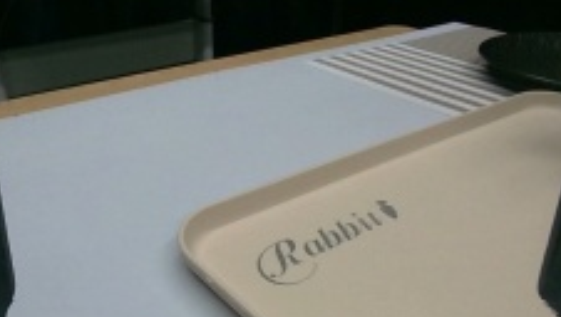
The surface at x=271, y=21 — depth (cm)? I'd say 183.8 cm.
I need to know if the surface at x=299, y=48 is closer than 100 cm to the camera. yep
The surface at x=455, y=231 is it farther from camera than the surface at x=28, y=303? yep
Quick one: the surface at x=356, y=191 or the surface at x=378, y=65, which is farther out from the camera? It would be the surface at x=378, y=65.
